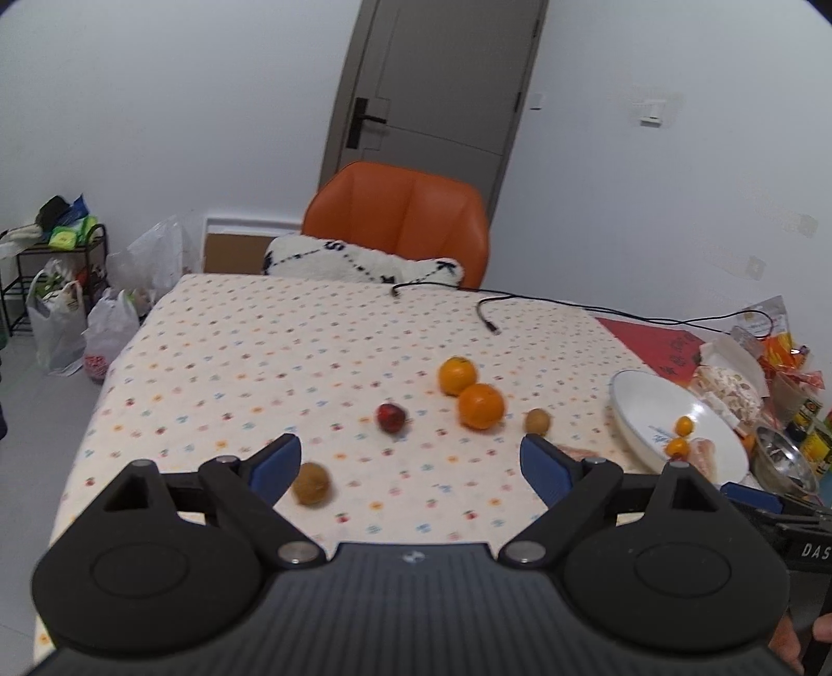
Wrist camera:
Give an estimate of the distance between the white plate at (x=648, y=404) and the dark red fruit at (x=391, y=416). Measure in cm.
34.1

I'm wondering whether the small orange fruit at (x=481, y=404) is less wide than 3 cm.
No

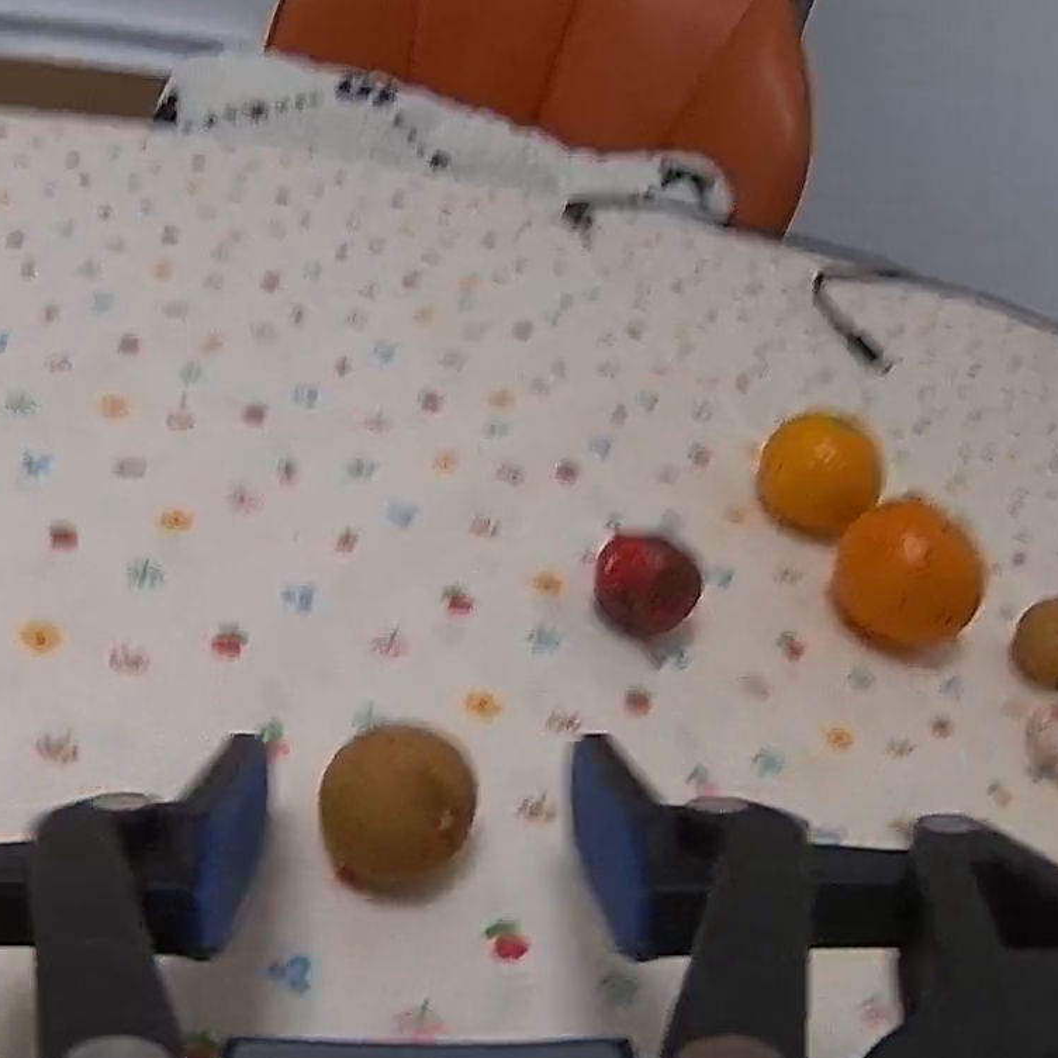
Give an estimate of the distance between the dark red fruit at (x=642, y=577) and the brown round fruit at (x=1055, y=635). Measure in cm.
14.1

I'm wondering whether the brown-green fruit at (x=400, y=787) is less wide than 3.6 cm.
Yes

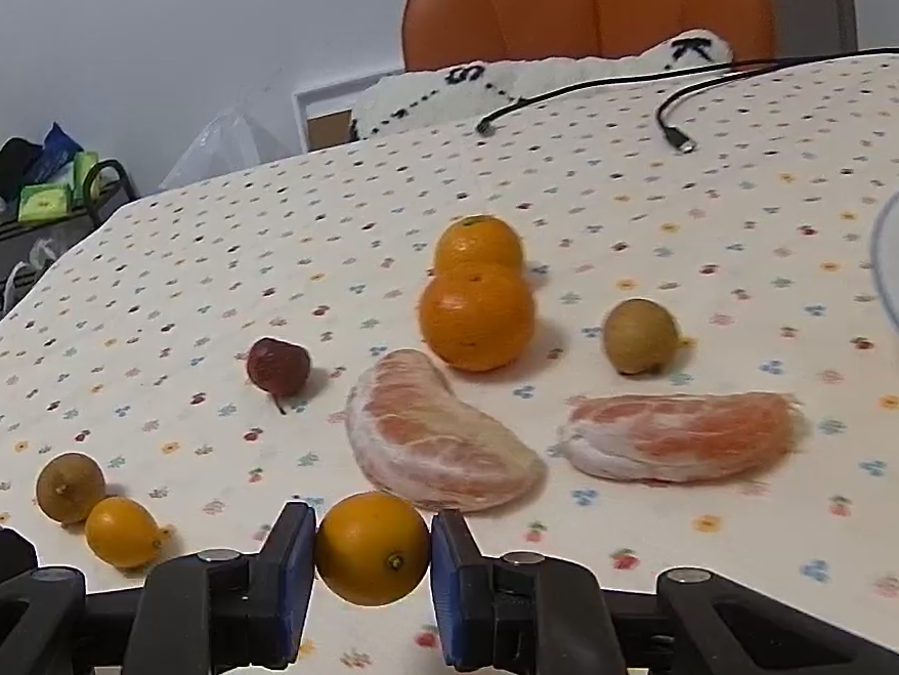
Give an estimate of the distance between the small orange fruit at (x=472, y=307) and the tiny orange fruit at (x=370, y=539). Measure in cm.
15.7

